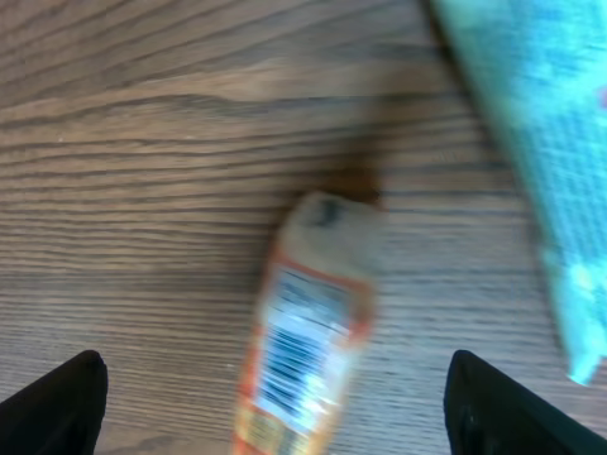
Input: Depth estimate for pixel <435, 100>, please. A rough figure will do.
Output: Roughly 12 cm from the viewpoint.
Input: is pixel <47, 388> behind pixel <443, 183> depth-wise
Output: no
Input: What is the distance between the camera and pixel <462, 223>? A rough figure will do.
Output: It's about 13 cm away.
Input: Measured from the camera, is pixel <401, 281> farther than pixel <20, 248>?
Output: no
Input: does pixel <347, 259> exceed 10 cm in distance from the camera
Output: yes
